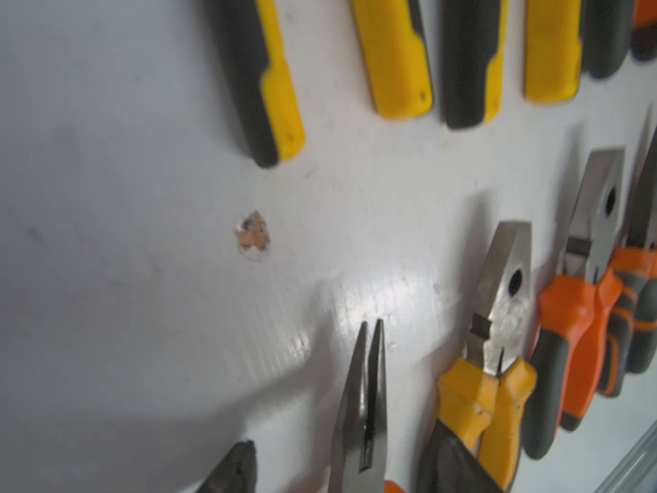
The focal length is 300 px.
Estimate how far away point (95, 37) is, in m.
0.062
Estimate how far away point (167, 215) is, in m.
0.076
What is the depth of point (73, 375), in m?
0.075
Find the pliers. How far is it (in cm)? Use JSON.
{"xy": [578, 300], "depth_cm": 15.1}
